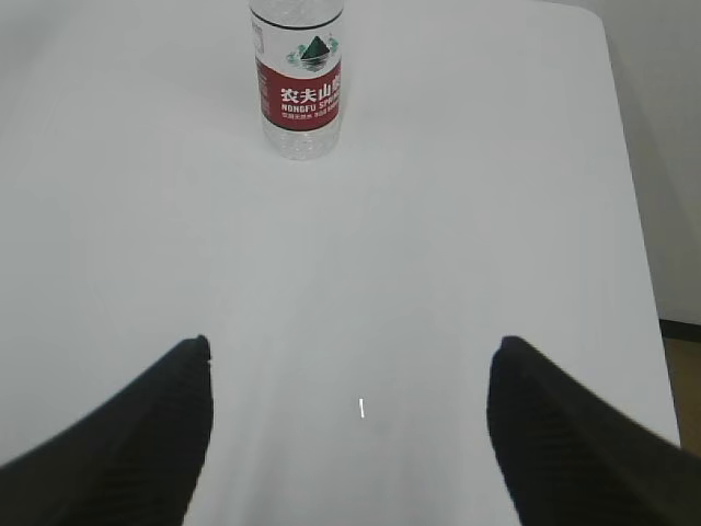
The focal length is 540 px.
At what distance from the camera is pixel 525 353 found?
0.102 metres

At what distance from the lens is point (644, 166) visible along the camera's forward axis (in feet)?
2.594

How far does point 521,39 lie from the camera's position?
561 millimetres

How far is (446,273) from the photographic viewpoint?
39.5 cm

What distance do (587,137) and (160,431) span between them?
48.2 cm

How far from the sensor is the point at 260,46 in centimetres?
37.4

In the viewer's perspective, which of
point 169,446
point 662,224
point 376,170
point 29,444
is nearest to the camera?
point 169,446

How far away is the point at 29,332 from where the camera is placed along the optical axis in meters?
0.348

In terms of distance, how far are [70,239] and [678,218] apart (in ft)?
2.847

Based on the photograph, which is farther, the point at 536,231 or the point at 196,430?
the point at 536,231

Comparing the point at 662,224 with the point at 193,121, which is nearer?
the point at 193,121

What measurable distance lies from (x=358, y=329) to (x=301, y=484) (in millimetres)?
103

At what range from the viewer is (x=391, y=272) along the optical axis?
393 mm

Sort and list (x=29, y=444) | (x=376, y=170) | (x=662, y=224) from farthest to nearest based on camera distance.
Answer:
(x=662, y=224)
(x=376, y=170)
(x=29, y=444)

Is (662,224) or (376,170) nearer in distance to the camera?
(376,170)

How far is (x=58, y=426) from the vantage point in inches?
12.51

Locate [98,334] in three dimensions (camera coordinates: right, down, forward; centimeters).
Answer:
(-16.5, 6.0, 35.1)

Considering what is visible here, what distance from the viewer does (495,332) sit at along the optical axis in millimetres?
371

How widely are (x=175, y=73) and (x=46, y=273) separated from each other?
0.220 meters

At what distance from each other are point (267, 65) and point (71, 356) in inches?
9.15

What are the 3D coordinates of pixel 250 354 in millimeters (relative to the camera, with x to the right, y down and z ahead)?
(-67, 73, 350)

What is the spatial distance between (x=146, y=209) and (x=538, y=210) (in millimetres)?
307

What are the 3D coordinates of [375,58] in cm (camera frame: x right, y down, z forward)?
(2.2, -18.1, 53.0)
